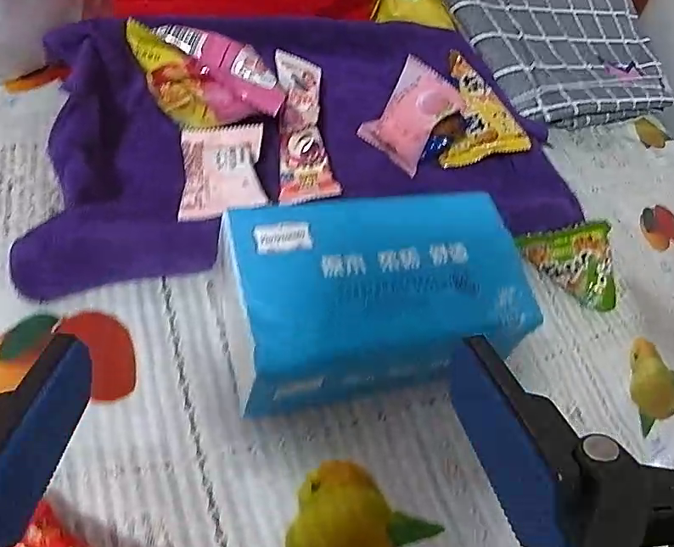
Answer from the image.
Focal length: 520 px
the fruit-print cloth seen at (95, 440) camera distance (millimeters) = 220
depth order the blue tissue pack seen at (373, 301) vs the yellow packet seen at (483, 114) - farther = yellow packet
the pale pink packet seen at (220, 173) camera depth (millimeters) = 297
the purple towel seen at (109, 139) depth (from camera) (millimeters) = 305
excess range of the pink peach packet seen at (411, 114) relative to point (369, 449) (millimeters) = 85
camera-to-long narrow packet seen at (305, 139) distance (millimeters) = 325
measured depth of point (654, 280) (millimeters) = 378
